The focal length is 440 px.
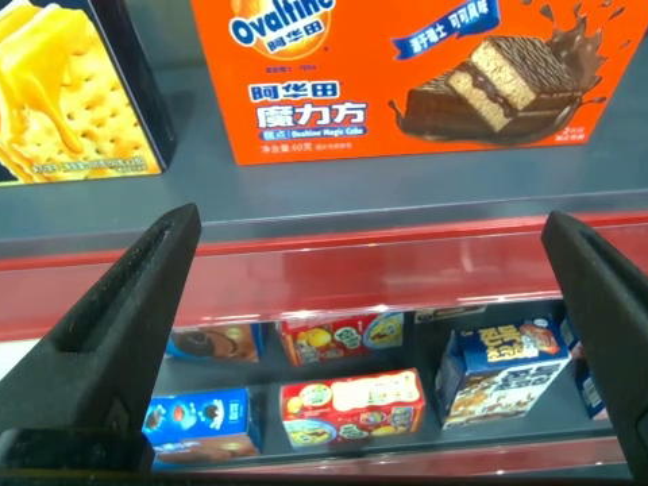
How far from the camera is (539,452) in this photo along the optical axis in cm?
49.9

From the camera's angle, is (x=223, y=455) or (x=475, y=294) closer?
(x=475, y=294)

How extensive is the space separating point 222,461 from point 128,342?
47.3 centimetres

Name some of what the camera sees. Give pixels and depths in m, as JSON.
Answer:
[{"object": "shelf", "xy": [377, 263], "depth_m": 0.217}]

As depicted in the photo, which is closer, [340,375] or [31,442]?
[31,442]

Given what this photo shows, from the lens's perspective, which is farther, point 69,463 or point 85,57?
point 85,57

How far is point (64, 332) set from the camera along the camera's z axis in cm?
8.1

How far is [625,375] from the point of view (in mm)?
87

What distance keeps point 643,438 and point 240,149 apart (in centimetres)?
21.8

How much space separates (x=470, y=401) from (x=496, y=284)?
29.4cm

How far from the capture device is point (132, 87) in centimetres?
22.0

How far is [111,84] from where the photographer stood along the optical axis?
0.215 meters

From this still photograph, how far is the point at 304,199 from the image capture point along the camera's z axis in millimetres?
237

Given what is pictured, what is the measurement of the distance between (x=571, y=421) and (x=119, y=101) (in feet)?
1.834

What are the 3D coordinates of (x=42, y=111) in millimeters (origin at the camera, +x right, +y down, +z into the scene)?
(-140, -66, 224)

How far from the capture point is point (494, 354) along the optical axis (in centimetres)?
41.1

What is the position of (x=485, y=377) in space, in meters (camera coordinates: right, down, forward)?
(0.153, 0.127, 0.414)

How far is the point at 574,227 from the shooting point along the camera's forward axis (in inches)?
4.42
